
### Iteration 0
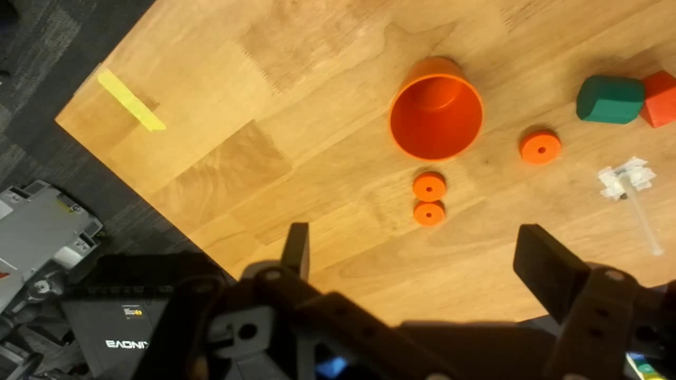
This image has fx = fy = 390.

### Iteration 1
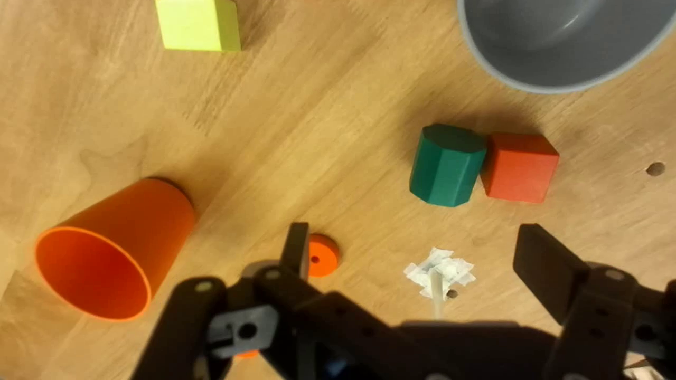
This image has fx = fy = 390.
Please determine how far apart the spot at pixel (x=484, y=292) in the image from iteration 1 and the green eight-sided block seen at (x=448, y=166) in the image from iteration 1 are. Looks like 14.1 cm.
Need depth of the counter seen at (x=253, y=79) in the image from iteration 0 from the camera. Roughly 41.8 cm from the viewpoint.
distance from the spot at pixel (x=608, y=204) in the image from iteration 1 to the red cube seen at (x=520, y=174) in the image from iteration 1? About 8.4 cm, straight-line.
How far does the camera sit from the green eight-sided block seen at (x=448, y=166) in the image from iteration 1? About 21.7 cm.
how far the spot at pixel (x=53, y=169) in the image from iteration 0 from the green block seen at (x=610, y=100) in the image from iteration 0 I'd say 194.7 cm.
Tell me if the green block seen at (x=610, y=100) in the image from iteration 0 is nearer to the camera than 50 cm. yes
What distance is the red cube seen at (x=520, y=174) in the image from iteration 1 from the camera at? Close to 22.1 cm.
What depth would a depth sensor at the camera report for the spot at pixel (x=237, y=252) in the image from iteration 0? I'd estimate 58.7 cm.
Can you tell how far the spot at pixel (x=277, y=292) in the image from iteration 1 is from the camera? Somewhere near 10.7 cm.
